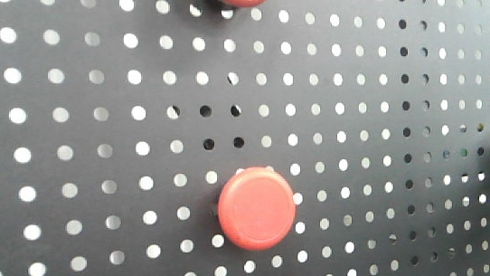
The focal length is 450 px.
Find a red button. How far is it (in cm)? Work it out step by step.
Position in the image: (257, 210)
Edges: (256, 167), (256, 250)
Size in pixels = 250 - 167 = 83 px
Real size ≈ 4.0 cm
Distance from the camera = focal length × real size / size in pixels = 450 × 4.0 / 83 = 21.7 cm
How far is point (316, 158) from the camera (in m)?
0.25
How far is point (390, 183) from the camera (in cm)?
27.4
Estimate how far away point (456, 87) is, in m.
0.29
